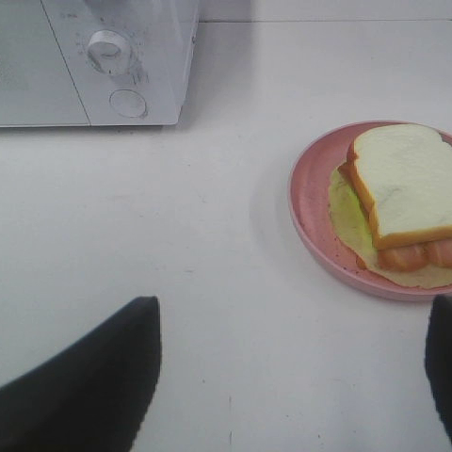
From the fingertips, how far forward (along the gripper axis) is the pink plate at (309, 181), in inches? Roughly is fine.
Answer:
Approximately 14 in.
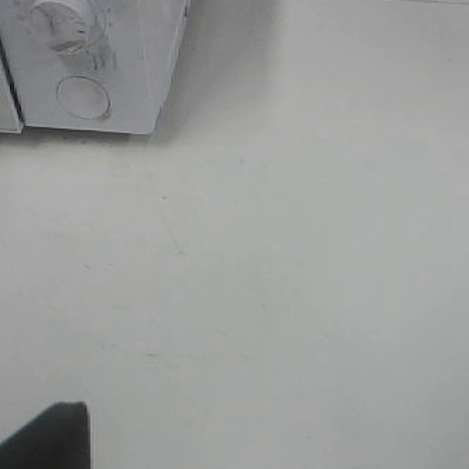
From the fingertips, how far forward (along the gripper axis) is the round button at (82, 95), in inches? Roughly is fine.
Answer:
Approximately 16 in.
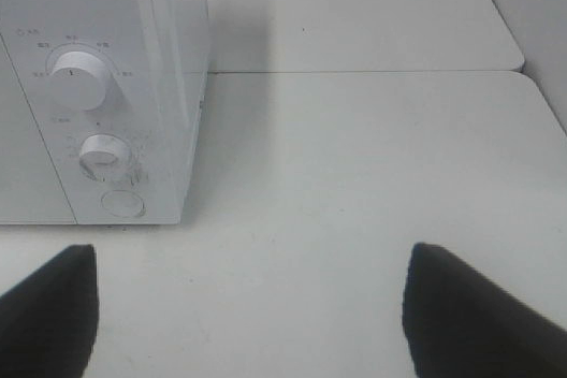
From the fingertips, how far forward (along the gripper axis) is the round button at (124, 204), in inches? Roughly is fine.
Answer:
Approximately 12 in.
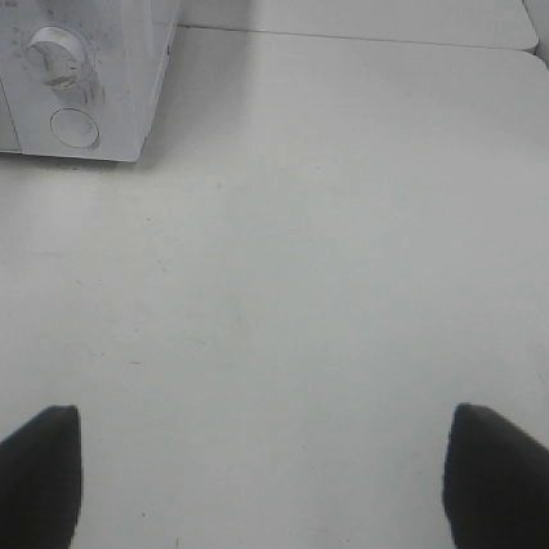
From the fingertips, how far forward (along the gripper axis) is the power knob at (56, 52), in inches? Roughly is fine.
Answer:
Approximately 14 in.
